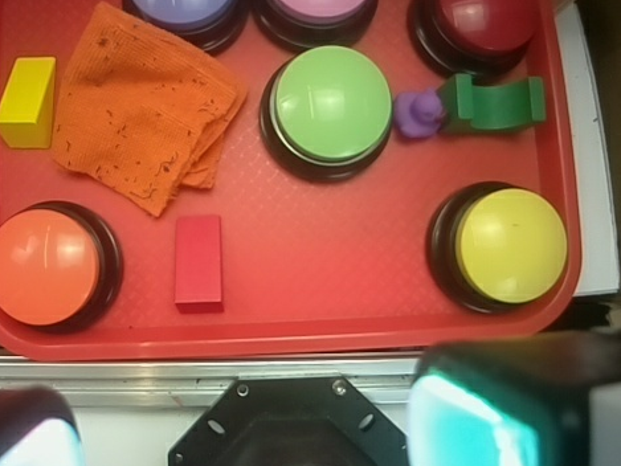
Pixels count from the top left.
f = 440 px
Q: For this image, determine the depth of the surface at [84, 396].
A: It's roughly 261 millimeters from the lens.
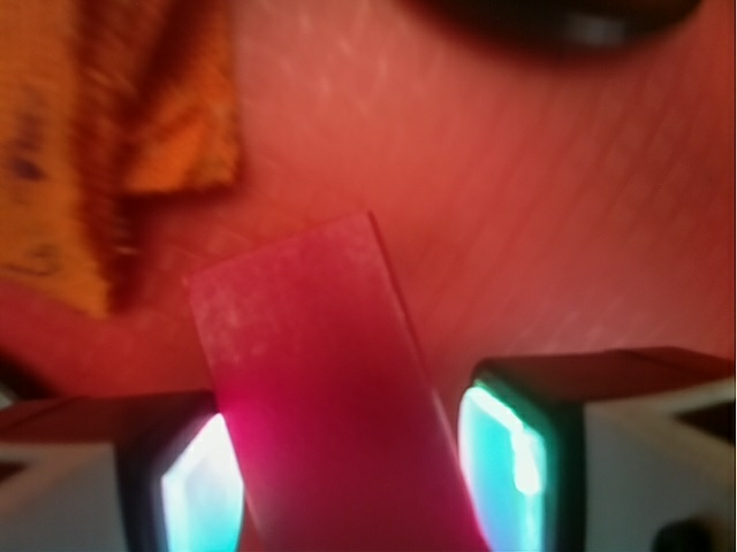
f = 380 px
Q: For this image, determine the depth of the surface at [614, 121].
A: It's roughly 79 millimeters from the lens.
